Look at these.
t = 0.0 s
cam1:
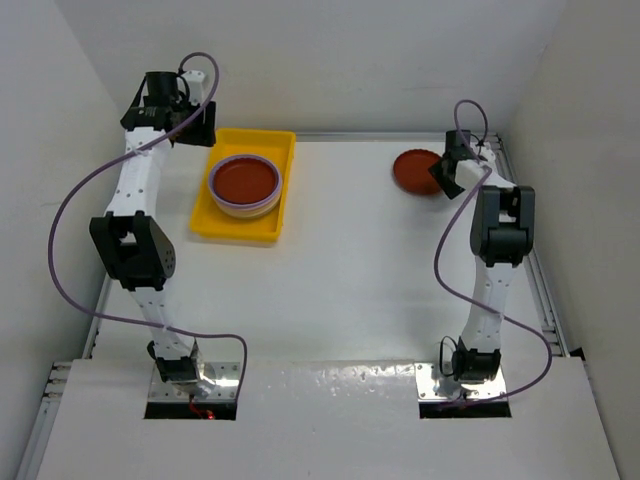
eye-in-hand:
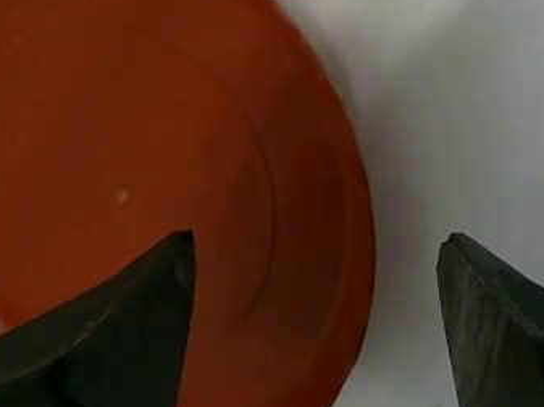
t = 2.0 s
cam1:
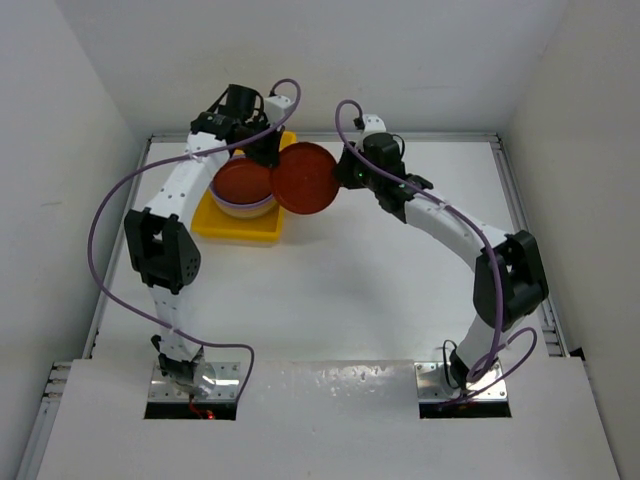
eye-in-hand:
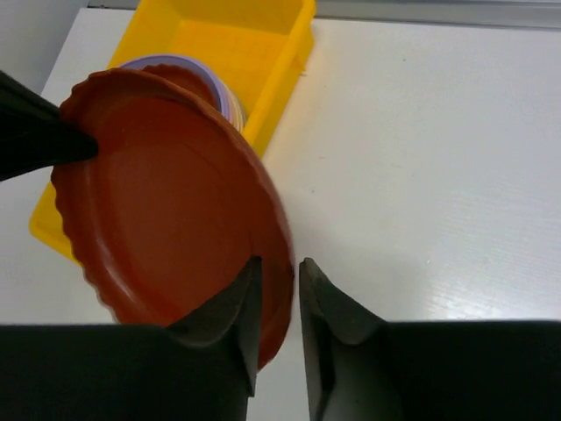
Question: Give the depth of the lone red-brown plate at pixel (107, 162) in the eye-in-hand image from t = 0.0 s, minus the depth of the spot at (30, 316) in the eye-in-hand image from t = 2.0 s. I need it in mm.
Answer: -265 millimeters

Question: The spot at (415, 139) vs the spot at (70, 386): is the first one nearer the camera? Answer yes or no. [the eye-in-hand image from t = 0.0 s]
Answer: no

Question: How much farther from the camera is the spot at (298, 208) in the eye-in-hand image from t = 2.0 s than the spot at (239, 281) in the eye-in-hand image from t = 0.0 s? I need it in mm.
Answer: 183 millimeters

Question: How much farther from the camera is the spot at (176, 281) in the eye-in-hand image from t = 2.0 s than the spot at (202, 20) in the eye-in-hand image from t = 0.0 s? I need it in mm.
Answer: 41 millimeters

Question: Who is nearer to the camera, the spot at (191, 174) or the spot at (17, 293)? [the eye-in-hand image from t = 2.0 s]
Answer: the spot at (191, 174)

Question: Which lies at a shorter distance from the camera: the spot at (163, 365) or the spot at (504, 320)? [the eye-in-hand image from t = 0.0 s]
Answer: the spot at (504, 320)

